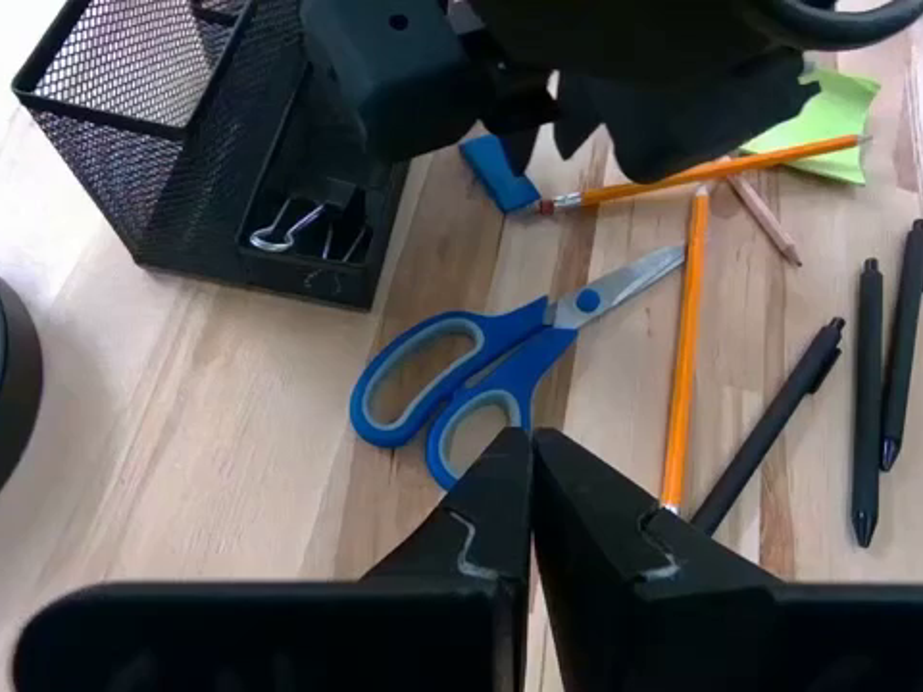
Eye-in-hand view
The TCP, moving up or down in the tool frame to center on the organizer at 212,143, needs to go 0.05 meters up.
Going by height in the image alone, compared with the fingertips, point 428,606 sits lower.
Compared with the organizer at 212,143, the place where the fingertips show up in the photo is lower.
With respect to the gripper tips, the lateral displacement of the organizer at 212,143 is 0.10 meters left.
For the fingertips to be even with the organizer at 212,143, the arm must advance 0.13 meters.
